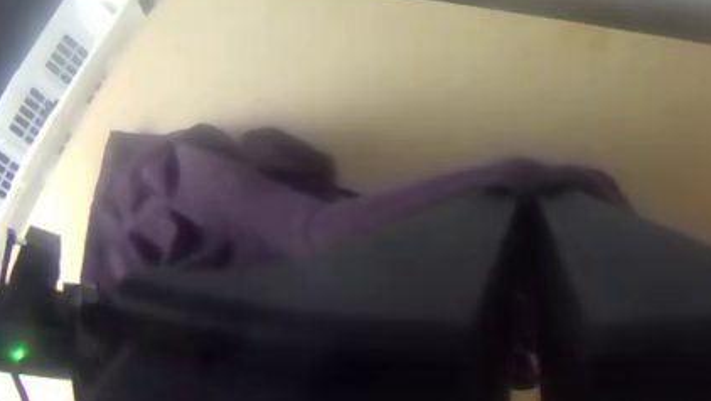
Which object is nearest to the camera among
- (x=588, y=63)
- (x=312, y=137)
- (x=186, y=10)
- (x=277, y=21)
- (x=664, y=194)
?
(x=664, y=194)

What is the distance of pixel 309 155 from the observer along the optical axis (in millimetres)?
481

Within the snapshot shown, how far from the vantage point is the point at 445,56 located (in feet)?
1.524

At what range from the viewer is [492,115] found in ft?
1.381

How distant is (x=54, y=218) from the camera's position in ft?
2.201

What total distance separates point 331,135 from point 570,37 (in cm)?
21.4

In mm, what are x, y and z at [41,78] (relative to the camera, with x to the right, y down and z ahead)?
(-641, -184, 1021)

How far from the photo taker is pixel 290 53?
561 millimetres

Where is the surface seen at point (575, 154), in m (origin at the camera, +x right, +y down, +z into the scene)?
(0.150, -0.029, 0.376)

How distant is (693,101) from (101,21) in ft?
3.375

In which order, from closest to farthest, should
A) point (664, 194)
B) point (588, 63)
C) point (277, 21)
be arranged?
point (664, 194), point (588, 63), point (277, 21)

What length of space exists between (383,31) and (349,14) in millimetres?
51

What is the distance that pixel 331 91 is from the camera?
20.19 inches

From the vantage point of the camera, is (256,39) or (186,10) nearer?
(256,39)

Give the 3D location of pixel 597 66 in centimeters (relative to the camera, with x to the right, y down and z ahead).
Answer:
(17.7, -9.6, 39.1)

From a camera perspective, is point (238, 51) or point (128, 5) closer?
point (238, 51)

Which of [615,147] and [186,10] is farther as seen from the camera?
[186,10]

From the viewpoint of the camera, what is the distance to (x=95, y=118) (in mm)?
709

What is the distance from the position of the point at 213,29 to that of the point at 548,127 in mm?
424

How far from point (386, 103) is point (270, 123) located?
12.2 centimetres

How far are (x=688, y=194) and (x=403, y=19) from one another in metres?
0.296

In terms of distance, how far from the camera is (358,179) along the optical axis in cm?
46.0

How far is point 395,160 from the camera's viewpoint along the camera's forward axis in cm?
44.9
